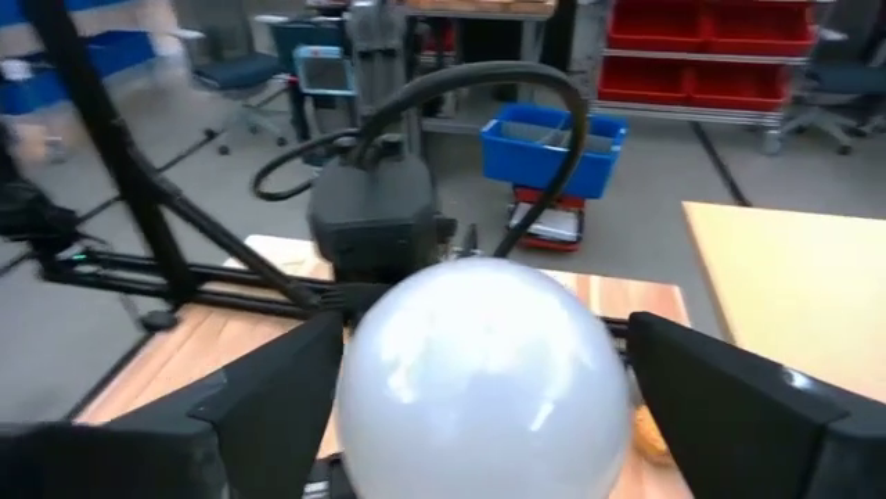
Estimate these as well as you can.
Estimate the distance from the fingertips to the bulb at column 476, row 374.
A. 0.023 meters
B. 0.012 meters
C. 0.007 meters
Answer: A
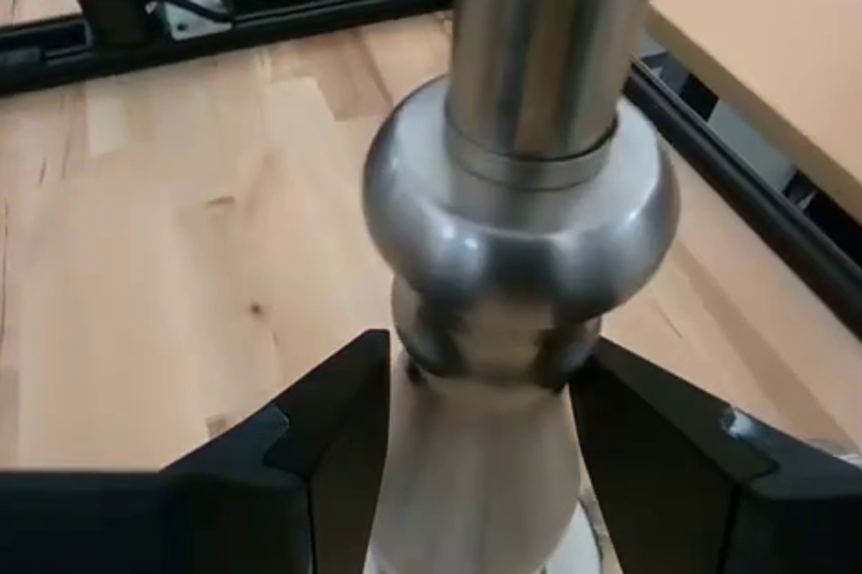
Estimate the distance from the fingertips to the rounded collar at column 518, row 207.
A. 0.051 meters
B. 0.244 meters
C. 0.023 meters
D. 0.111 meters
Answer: A
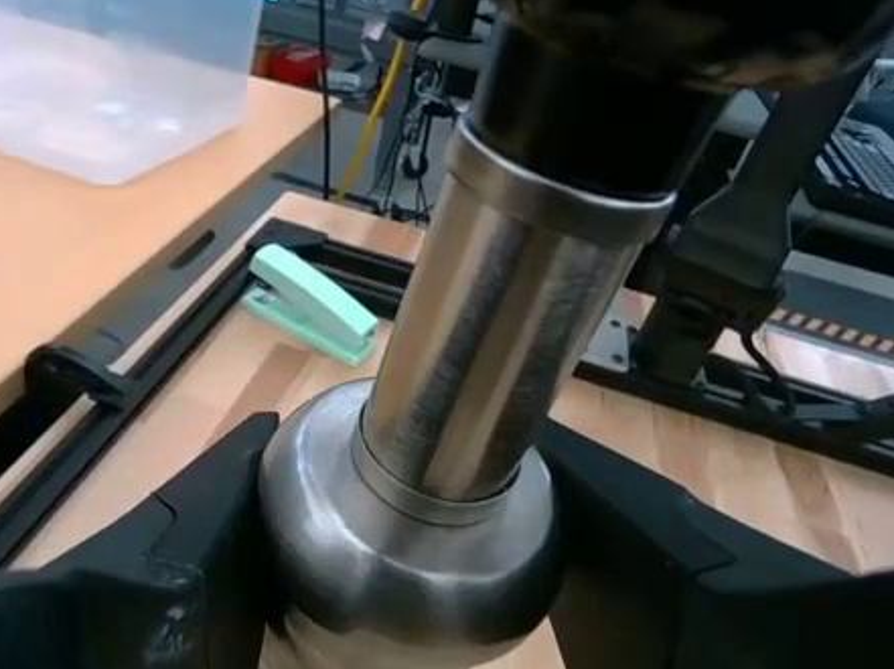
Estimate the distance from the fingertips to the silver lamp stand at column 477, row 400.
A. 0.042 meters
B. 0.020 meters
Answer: A
